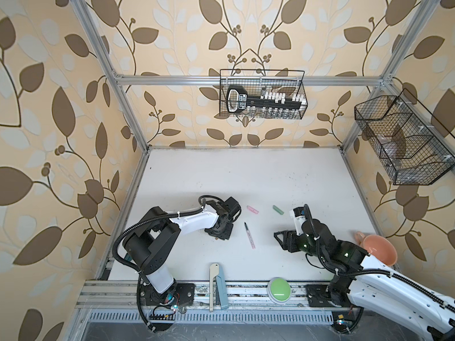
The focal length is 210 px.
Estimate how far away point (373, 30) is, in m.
0.794
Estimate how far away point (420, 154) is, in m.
0.721
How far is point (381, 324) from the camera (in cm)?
70.0
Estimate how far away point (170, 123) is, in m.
1.130
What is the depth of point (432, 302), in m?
0.442
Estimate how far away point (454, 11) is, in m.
0.654
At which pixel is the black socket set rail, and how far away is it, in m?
(238, 99), 0.847 m
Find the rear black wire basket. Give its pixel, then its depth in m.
(244, 94), 0.825 m
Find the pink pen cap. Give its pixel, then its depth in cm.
(251, 209), 96.6 cm
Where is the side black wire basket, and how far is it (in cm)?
(410, 142), 76.2 cm
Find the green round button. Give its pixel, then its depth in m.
(279, 291), 0.741 m
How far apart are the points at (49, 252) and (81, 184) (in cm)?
23.9
